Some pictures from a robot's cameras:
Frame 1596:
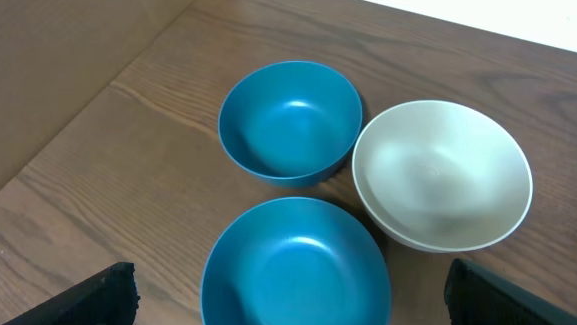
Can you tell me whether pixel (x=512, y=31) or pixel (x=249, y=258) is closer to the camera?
Between pixel (x=512, y=31) and pixel (x=249, y=258), the one that comes first in depth is pixel (x=249, y=258).

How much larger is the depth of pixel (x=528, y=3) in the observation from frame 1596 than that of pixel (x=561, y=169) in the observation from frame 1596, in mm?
Depth-wise, pixel (x=528, y=3) in the observation from frame 1596 exceeds pixel (x=561, y=169) in the observation from frame 1596 by 57 mm.

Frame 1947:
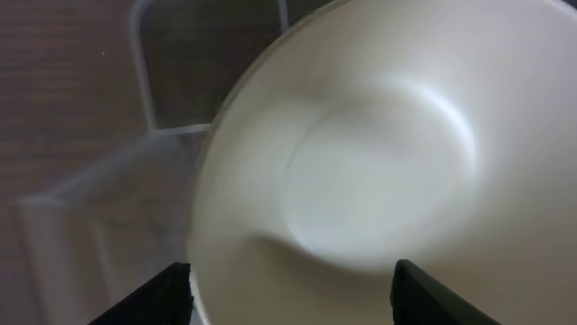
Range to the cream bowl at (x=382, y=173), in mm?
Along the camera's viewing axis, the cream bowl at (x=382, y=173) is 172 mm out.

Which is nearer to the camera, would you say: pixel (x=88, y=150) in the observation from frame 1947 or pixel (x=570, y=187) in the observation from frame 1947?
Of pixel (x=88, y=150) in the observation from frame 1947 and pixel (x=570, y=187) in the observation from frame 1947, the shallower in depth is pixel (x=570, y=187) in the observation from frame 1947.

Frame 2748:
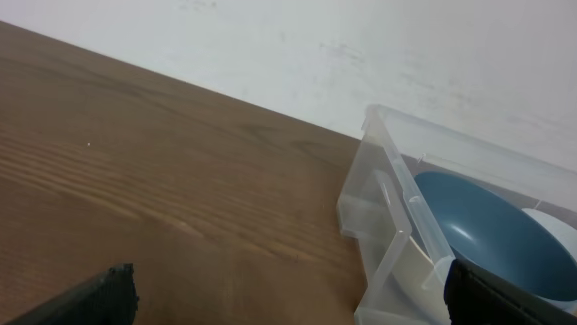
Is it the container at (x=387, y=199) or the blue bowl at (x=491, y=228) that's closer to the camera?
Between the container at (x=387, y=199) and the blue bowl at (x=491, y=228), the one closer to the camera is the container.

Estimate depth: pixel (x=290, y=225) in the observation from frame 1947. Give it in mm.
Pixel (x=290, y=225) in the observation from frame 1947 appears at a camera distance of 169 mm.

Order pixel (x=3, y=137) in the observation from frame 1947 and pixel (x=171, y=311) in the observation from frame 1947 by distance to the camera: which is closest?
Of pixel (x=3, y=137) in the observation from frame 1947 and pixel (x=171, y=311) in the observation from frame 1947, the camera is closer to pixel (x=171, y=311) in the observation from frame 1947.

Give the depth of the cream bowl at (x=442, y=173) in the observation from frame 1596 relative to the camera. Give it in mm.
Looking through the camera, the cream bowl at (x=442, y=173) in the observation from frame 1596 is about 387 mm away.

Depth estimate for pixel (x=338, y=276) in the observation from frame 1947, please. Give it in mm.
The camera sees pixel (x=338, y=276) in the observation from frame 1947 at a depth of 171 mm.

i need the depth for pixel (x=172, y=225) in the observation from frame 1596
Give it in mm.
Pixel (x=172, y=225) in the observation from frame 1596 is at a depth of 397 mm.

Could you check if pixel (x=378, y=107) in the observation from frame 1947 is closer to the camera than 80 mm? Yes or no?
No.

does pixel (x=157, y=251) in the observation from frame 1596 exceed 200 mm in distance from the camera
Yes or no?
Yes.

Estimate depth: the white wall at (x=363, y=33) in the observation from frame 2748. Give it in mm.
The camera sees the white wall at (x=363, y=33) in the observation from frame 2748 at a depth of 530 mm.

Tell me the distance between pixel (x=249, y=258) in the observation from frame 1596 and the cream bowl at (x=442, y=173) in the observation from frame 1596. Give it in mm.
Going straight from pixel (x=249, y=258) in the observation from frame 1596 to the cream bowl at (x=442, y=173) in the observation from frame 1596 covers 245 mm.

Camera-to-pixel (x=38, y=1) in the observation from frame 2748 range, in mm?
The estimated depth of pixel (x=38, y=1) in the observation from frame 2748 from the camera is 540 mm.

